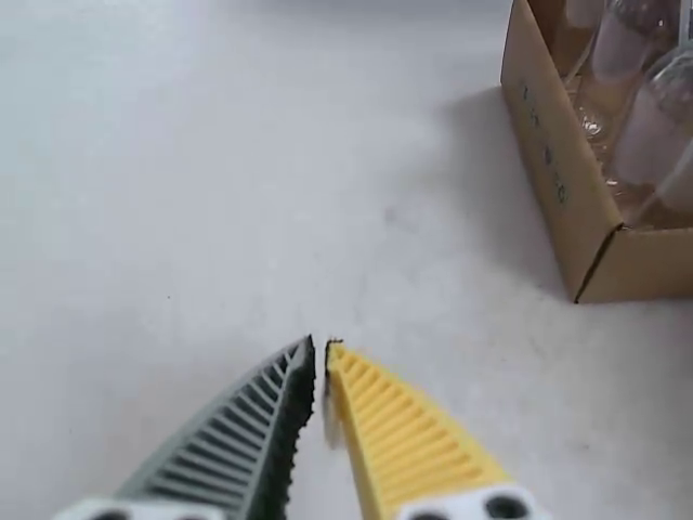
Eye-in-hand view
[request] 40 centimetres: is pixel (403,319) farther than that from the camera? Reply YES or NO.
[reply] NO
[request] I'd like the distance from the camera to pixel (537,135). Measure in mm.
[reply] 227
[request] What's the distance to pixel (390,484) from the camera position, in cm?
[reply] 8.4
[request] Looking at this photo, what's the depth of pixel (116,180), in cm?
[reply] 27.4
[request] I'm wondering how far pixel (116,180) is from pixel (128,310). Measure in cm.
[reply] 8.9
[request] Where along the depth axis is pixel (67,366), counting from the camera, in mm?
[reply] 211
